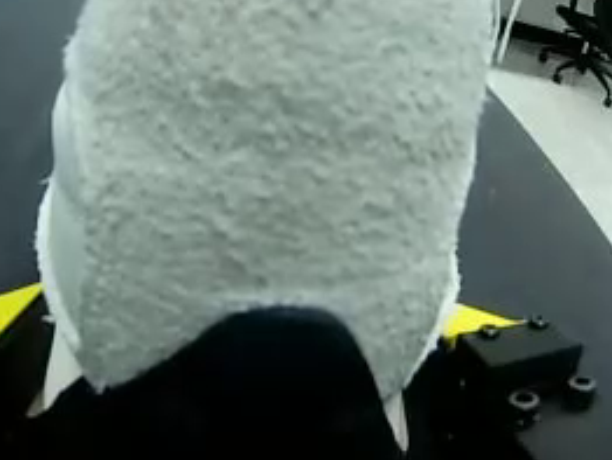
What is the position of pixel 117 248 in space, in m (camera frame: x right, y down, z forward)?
(-0.024, 0.003, 0.061)

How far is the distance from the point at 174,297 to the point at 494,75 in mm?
2871

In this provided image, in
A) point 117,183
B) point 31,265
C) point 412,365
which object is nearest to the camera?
point 117,183

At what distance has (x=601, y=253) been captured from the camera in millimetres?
205

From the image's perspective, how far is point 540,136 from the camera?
6.879 feet

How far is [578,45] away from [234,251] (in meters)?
3.827

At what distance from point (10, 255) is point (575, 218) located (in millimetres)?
245

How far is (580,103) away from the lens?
2.569 m

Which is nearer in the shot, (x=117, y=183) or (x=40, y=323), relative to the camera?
(x=117, y=183)

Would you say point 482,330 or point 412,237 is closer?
point 412,237

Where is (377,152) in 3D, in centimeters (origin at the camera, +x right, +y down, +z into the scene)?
(0.9, -0.9, 6.1)

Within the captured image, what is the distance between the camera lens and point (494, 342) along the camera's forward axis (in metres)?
0.085

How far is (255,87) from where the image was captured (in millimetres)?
56

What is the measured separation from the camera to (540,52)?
304.2 centimetres

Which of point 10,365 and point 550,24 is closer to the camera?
point 10,365

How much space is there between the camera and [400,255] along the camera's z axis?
0.223 ft

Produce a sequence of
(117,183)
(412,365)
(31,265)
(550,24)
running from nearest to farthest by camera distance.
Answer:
(117,183)
(412,365)
(31,265)
(550,24)

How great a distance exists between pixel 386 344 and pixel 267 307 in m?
0.020

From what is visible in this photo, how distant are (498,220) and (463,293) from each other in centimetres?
5.4

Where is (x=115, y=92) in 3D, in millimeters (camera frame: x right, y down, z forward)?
(-23, -17, 55)

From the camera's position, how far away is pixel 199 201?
6.0 cm

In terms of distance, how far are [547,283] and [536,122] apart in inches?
91.92

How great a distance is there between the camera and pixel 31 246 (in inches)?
5.59
